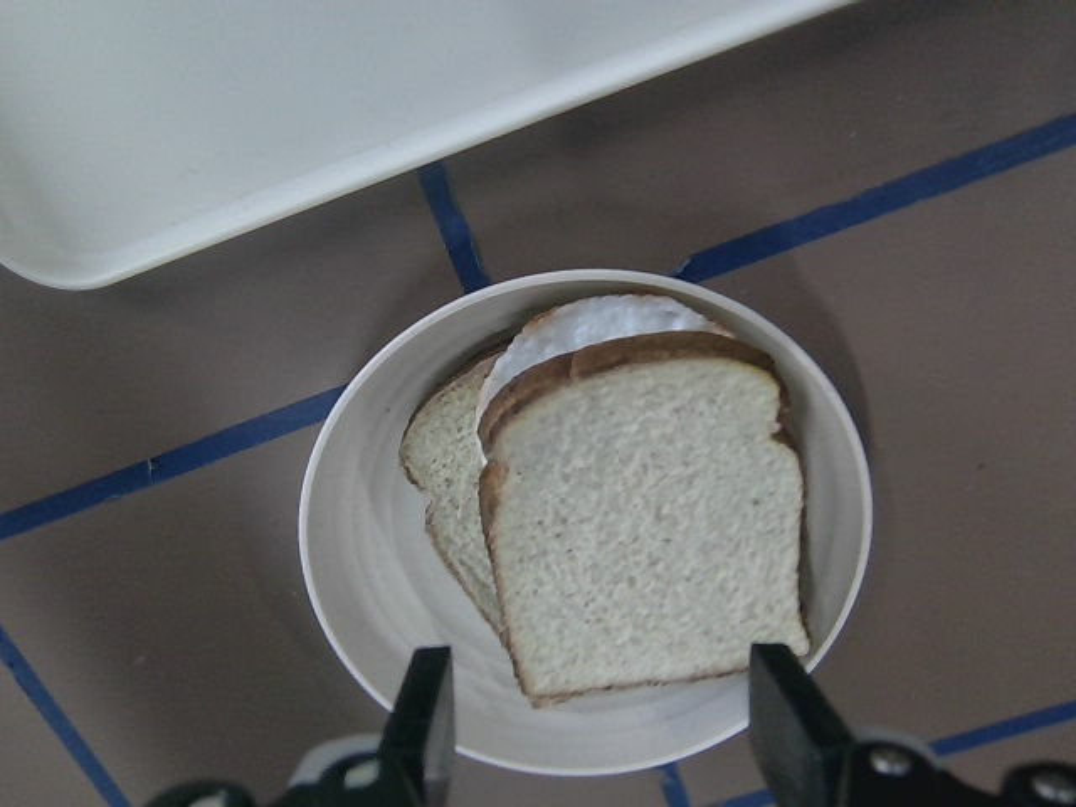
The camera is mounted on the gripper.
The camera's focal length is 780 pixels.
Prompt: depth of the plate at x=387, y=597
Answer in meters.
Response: 0.297 meters

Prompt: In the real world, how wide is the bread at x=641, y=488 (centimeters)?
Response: 10.0 centimeters

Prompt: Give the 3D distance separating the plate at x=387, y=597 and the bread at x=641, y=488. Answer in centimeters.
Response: 11.5 centimeters

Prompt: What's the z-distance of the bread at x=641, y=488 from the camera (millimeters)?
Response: 244 millimeters

